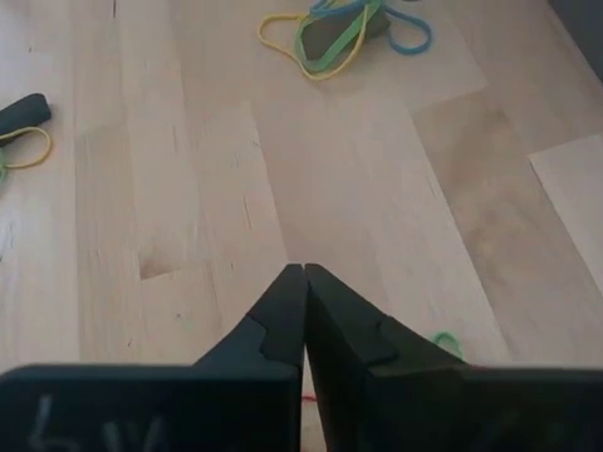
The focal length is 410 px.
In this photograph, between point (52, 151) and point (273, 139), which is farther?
point (52, 151)

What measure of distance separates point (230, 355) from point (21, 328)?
265mm

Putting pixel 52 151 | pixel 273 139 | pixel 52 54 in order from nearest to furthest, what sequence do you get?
1. pixel 273 139
2. pixel 52 151
3. pixel 52 54

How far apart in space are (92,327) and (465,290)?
218mm

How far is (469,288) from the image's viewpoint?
0.216 meters

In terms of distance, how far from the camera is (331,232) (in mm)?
238

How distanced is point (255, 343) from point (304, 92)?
236mm

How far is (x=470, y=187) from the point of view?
23.4 cm

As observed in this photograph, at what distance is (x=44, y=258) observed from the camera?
0.268 meters

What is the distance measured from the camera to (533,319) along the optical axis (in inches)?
8.13

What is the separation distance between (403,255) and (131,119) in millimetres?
217

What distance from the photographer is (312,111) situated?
269 mm

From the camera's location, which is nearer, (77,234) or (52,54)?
(77,234)

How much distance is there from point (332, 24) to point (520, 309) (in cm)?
19.7

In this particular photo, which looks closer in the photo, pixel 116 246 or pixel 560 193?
pixel 560 193

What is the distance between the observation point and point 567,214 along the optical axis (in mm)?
220

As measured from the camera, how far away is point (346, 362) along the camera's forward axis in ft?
0.238

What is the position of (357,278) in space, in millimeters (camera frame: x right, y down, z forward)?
(30, 28, 227)

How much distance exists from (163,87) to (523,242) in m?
0.257

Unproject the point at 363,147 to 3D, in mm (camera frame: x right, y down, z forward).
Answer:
(37, -48, 253)

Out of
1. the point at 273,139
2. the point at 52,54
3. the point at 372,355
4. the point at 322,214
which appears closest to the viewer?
the point at 372,355

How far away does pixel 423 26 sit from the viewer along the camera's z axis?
27.5 cm

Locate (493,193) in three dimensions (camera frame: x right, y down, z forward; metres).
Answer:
(0.102, -0.017, 0.230)
